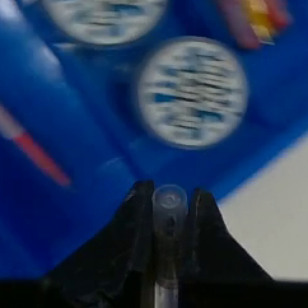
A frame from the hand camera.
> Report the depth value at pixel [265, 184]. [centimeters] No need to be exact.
39 centimeters.
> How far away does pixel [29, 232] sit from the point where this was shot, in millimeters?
341 millimeters.
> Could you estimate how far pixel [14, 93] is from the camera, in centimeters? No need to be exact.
32 centimeters.
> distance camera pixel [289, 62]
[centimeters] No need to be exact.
37 centimeters.
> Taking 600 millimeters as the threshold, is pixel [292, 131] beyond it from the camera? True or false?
False.
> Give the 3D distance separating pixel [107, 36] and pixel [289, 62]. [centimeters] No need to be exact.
17 centimeters.
